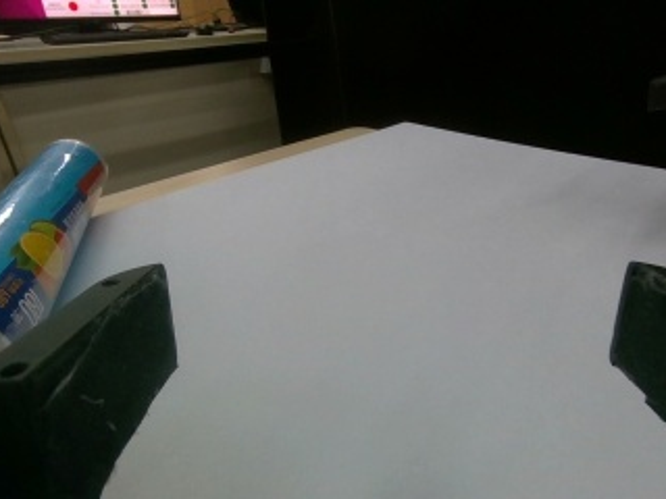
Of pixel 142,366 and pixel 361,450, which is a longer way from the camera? pixel 361,450
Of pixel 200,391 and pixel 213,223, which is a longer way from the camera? pixel 213,223
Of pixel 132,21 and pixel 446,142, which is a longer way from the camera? pixel 132,21
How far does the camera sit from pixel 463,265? 32.2cm
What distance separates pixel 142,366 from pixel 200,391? 15.6cm
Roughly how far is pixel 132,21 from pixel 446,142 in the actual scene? 157.1cm
